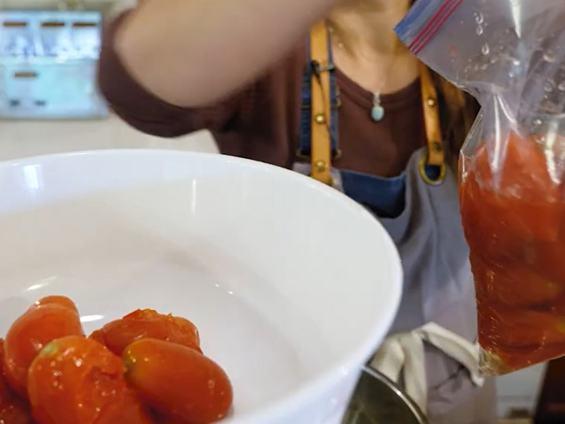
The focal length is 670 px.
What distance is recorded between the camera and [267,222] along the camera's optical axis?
0.34 m

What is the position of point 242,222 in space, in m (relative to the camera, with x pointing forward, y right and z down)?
(0.35, -0.02, 0.01)

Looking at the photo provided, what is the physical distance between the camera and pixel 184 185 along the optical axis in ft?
1.16

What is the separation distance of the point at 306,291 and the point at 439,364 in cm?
45

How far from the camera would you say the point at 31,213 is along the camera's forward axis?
0.34m

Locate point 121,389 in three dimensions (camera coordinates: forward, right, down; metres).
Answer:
(0.24, -0.06, 0.06)

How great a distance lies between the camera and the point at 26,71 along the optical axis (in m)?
1.43

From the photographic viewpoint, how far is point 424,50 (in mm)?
339

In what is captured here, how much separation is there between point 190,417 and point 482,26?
22 cm

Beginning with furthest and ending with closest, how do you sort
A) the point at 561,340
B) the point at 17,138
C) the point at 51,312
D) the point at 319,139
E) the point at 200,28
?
the point at 17,138, the point at 319,139, the point at 200,28, the point at 561,340, the point at 51,312

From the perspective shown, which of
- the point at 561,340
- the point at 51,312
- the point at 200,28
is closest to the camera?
the point at 51,312

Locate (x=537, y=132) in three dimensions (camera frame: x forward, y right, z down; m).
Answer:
(0.31, 0.11, -0.04)

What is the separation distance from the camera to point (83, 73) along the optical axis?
1.45 meters

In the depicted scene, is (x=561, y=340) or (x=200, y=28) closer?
(x=561, y=340)

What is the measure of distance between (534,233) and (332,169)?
1.43 ft

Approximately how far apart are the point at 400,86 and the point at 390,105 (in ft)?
0.10

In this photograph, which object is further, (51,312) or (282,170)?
(282,170)

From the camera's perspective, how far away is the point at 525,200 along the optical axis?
0.95 feet

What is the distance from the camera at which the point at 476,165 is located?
31 cm

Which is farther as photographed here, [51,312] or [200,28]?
[200,28]

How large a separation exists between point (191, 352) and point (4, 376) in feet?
0.25

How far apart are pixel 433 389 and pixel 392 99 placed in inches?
12.5

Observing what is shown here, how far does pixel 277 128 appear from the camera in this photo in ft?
2.31
